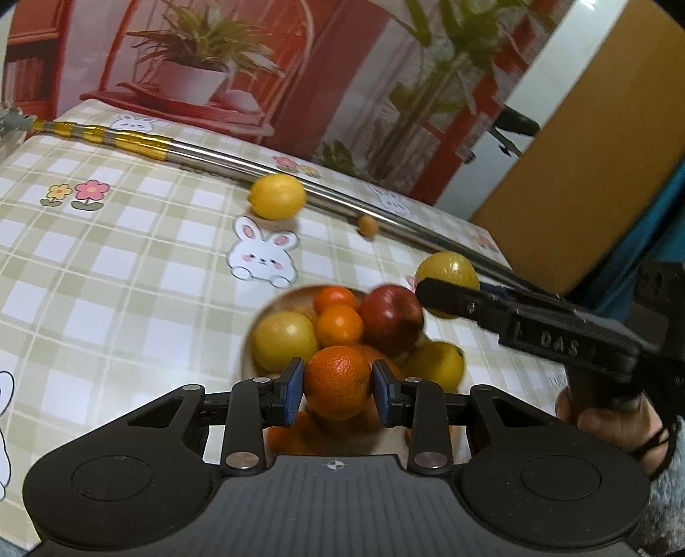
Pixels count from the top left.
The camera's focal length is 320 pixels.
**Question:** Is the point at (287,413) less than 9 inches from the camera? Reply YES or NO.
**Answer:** YES.

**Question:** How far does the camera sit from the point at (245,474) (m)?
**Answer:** 0.056

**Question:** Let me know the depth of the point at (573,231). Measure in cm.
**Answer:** 56.7

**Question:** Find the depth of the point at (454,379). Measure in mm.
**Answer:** 219

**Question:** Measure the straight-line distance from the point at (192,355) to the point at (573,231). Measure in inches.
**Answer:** 30.0

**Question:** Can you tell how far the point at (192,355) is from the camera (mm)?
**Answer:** 197

